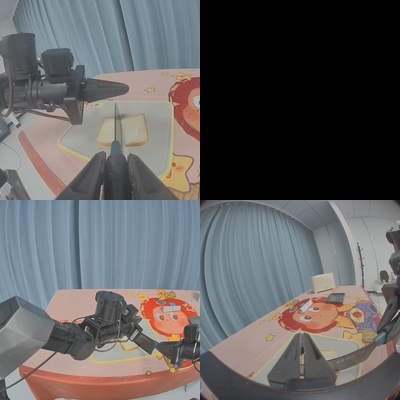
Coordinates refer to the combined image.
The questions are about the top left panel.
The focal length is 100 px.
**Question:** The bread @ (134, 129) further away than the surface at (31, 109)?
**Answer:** Yep

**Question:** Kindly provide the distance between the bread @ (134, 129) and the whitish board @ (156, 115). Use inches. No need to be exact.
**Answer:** Roughly 3in

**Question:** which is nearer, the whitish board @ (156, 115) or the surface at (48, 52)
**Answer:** The surface at (48, 52)

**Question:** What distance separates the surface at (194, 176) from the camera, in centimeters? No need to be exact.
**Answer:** Roughly 8cm

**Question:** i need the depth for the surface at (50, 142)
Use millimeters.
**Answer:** Roughly 266mm

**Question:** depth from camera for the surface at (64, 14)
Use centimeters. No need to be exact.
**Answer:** Roughly 118cm

